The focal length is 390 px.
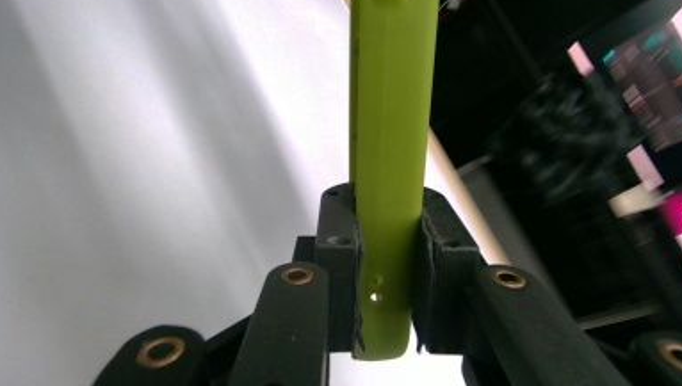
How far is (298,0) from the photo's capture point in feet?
1.073

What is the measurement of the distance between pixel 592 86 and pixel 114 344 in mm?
1162

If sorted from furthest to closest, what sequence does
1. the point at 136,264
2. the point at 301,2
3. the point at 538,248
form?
the point at 538,248
the point at 301,2
the point at 136,264

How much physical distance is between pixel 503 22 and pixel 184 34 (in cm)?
105.1

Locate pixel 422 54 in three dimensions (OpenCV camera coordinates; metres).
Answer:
(0.016, -0.027, 0.074)

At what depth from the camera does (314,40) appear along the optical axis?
0.318 meters

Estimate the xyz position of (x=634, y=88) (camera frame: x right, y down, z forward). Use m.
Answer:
(1.053, -0.377, 1.368)

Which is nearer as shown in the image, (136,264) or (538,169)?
(136,264)

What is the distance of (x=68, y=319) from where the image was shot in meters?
0.116

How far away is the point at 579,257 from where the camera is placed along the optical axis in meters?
1.481

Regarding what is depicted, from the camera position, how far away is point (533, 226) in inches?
59.93

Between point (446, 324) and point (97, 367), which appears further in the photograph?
point (97, 367)

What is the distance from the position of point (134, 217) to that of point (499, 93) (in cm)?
137.0

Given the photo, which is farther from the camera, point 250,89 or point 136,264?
point 250,89

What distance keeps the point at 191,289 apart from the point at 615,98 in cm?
114.4

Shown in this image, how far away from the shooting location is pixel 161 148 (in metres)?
0.165

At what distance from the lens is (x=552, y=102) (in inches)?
38.08

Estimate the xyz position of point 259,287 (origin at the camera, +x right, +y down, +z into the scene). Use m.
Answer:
(-0.036, 0.042, 0.172)

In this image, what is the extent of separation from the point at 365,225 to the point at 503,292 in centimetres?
3.2

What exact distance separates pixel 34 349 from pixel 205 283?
0.057m

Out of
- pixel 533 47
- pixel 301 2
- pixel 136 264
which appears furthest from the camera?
pixel 533 47

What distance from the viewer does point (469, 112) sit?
1.391 m

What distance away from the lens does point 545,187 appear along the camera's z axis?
1.032 meters
